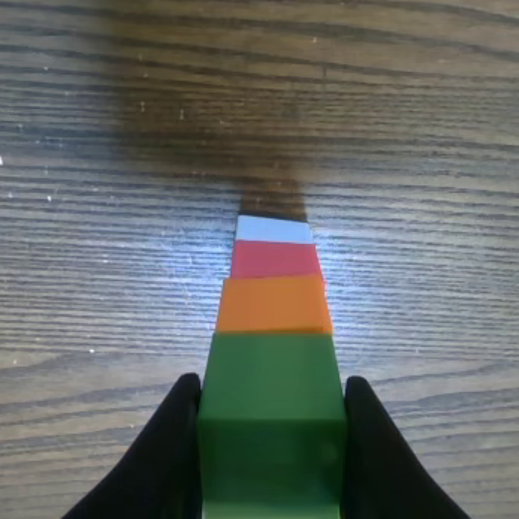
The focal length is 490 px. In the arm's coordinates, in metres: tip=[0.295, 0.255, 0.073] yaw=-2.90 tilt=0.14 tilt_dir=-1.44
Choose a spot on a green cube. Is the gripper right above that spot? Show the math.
Green cube: pixel (272, 427)
Spot straight below the gripper: (266, 405)
Error right in the picture ≈ 0.000 m
Error up in the picture ≈ 0.007 m, after correcting for the viewing angle (in raw pixels, the point is below the landing spot)
Picture right, in the arm's axes = (cos(yaw), sin(yaw)) = (cos(-2.90), sin(-2.90)) = (-0.971, -0.239)
Picture up, in the arm's axes = (-sin(yaw), cos(yaw)) = (0.239, -0.971)
Move = error right · picture right + error up · picture up = 0.000 · (-0.971, -0.239) + 0.007 · (0.239, -0.971) = (0.002, -0.007) m
Goal = tip + move = (0.295, 0.255) + (0.002, -0.007) = (0.297, 0.248) m
Length of the move = √(0.002² + (-0.007)²) = 0.007 m
Lined up (within 0.02 m)? 0.007 < 0.02, so yes
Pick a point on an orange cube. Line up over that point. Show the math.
Orange cube: pixel (269, 304)
Spot straight below the gripper: (266, 405)
Error right in the picture ≈ 0.000 m
Error up in the picture ≈ 0.012 m
Picture right, in the arm's axes = (cos(yaw), sin(yaw)) = (cos(-2.90), sin(-2.90)) = (-0.971, -0.239)
Picture up, in the arm's axes = (-sin(yaw), cos(yaw)) = (0.239, -0.971)
Move = error right · picture right + error up · picture up = 0.000 · (-0.971, -0.239) + 0.012 · (0.239, -0.971) = (0.003, -0.012) m
Goal = tip + move = (0.295, 0.255) + (0.003, -0.012) = (0.298, 0.243) m
Length of the move = √(0.003² + (-0.012)²) = 0.012 m
Lined up before the move (within 0.02 m)? 0.012 < 0.02, so yes
